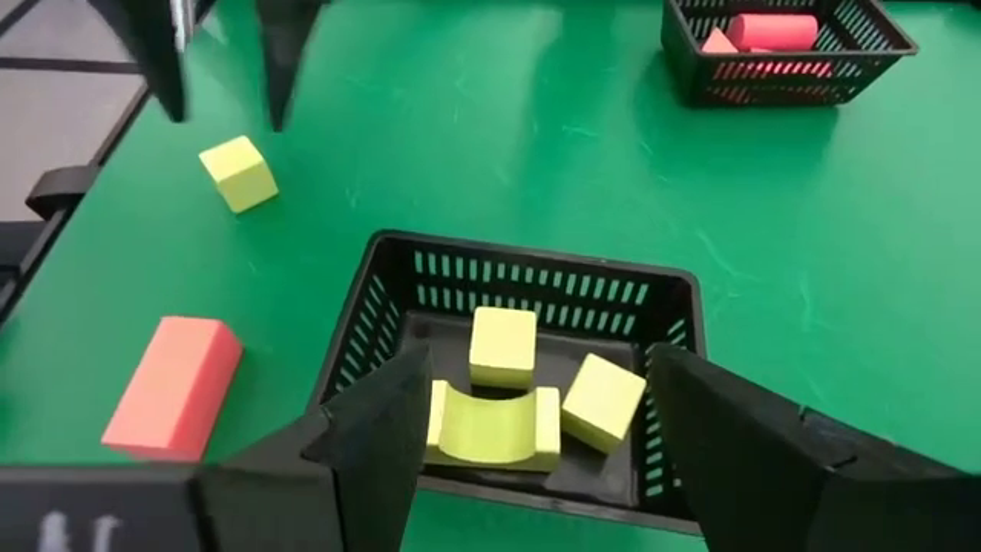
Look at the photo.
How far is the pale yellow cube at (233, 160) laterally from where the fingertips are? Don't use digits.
left one hundred sixty-five millimetres

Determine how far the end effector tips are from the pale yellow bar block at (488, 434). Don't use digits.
one hundred twenty-one millimetres

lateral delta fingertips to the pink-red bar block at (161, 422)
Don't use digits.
left one hundred forty-nine millimetres

